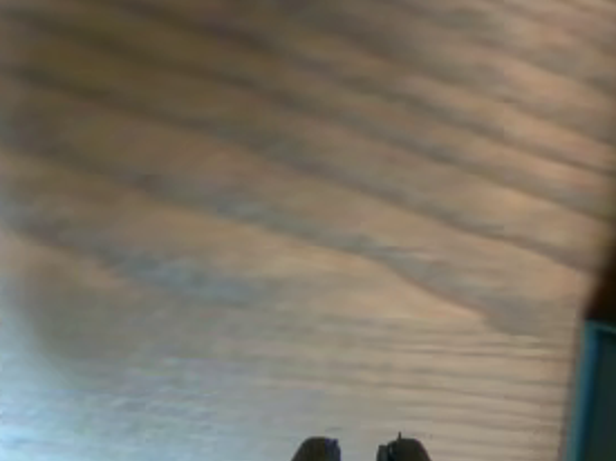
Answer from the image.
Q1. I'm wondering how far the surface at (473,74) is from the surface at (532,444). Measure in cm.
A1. 10.0 cm

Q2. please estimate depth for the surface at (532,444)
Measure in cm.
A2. 19.4 cm

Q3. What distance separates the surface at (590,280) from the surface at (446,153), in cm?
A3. 5.6 cm

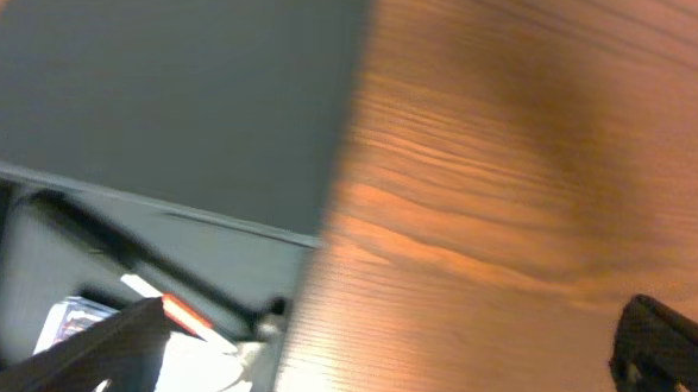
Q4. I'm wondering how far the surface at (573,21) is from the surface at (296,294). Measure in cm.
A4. 28.1 cm

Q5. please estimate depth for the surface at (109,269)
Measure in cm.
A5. 25.9 cm

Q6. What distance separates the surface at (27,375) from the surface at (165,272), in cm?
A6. 21.9 cm

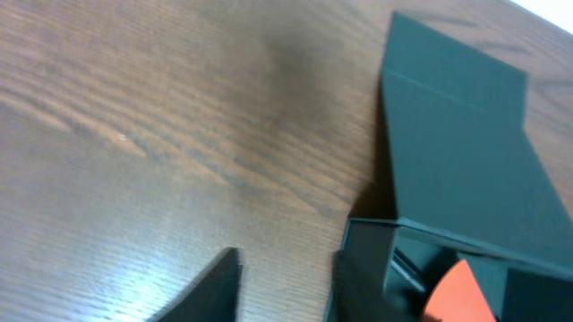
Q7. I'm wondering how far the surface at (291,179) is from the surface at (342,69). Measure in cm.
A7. 12.9 cm

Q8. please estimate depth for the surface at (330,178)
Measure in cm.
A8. 28.3 cm

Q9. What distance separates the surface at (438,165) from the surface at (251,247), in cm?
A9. 17.7 cm

